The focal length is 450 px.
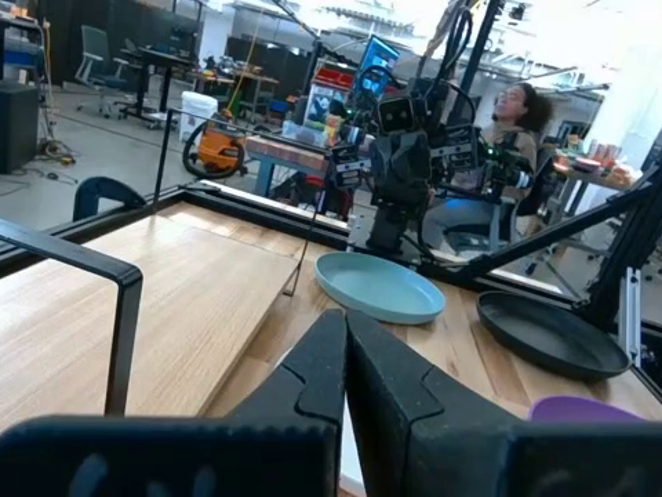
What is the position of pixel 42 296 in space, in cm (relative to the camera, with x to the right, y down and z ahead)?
(-23.2, 3.8, 34.4)

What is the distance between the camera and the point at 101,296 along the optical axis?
36.8 centimetres

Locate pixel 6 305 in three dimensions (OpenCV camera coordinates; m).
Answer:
(-0.244, 0.043, 0.320)

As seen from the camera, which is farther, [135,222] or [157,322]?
[135,222]

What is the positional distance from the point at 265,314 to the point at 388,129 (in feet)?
1.052

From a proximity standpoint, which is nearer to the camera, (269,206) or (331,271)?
(331,271)

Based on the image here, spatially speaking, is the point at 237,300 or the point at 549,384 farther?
the point at 549,384

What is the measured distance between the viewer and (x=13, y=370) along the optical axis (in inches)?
10.34

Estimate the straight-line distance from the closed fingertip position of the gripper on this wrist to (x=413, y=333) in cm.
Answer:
46.4

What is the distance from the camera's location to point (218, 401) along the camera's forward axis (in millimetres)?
349

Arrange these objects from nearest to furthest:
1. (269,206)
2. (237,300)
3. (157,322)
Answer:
(157,322) → (237,300) → (269,206)

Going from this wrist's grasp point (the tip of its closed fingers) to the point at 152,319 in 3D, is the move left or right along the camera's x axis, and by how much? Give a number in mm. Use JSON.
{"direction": "left", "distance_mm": 151}

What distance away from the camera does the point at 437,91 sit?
2.066ft

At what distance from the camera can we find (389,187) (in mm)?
724

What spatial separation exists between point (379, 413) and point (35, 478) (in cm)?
5.0

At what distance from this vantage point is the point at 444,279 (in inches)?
30.10

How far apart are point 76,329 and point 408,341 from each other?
357 mm

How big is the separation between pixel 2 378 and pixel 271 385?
27.2 cm

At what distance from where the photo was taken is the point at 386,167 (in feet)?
1.969

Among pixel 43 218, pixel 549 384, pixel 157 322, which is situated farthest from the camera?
pixel 43 218

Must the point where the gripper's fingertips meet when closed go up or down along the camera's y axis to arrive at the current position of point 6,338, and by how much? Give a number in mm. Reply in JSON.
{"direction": "down", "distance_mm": 41}

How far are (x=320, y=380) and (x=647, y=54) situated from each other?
222.95 inches

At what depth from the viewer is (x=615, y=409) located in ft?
1.624

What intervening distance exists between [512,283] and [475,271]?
0.267ft

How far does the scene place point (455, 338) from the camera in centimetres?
57.2

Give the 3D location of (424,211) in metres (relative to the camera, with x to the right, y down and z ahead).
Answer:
(0.153, -0.060, 0.747)

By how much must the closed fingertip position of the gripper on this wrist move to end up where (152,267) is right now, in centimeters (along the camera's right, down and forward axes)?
(-18.7, -0.1, 33.8)
